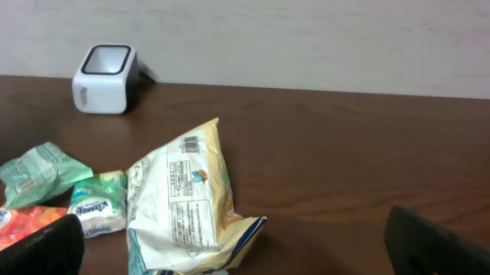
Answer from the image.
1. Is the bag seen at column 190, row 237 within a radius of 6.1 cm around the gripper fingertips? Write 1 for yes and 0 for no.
0
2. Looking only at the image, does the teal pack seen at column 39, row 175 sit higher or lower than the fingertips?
higher
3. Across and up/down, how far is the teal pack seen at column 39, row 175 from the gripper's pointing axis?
19.3 cm to the left, 9.6 cm down
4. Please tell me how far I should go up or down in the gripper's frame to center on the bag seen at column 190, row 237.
10.3 cm down
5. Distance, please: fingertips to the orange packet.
26.4 cm
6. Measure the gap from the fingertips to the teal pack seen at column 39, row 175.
28.2 cm
